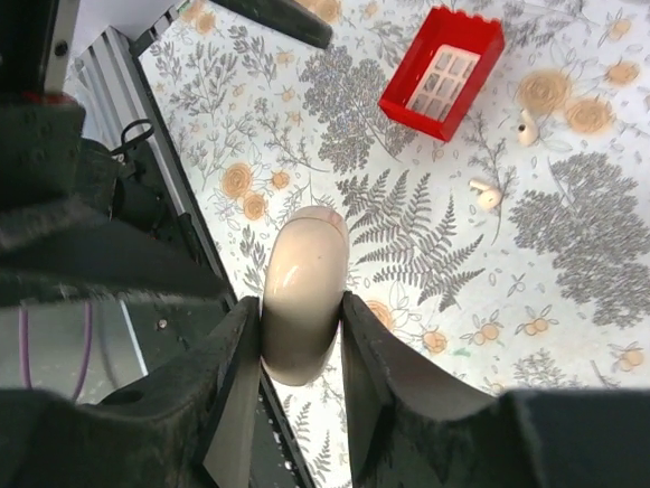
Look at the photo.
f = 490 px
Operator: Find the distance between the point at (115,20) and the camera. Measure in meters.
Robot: It's about 0.672 meters away.
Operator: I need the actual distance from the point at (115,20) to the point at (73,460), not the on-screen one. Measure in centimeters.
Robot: Around 77.0 centimeters, point to point.
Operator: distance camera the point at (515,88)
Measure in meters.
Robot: 0.409 meters or so.
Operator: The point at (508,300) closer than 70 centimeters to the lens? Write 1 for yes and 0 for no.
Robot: 1
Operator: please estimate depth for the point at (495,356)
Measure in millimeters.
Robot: Around 378 millimeters.
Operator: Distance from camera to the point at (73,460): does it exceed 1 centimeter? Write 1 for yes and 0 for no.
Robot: 1
